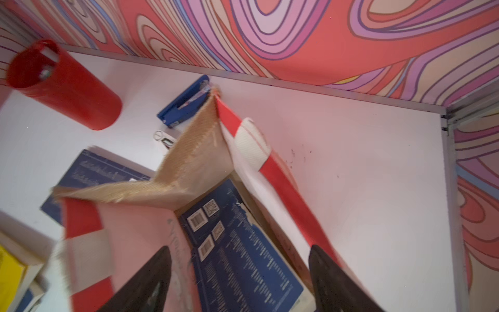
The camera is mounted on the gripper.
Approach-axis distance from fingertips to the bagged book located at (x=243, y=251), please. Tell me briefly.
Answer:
The gripper's remaining advance to be level with the bagged book located at (x=243, y=251) is 4.2in.
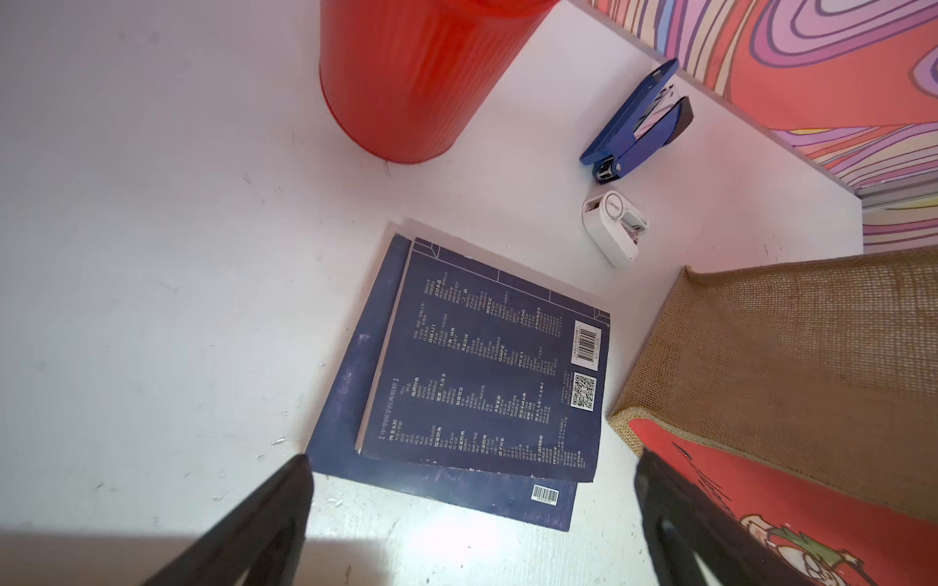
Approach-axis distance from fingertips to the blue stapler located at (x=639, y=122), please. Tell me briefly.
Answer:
The gripper's remaining advance to be level with the blue stapler located at (x=639, y=122) is 11.4in.
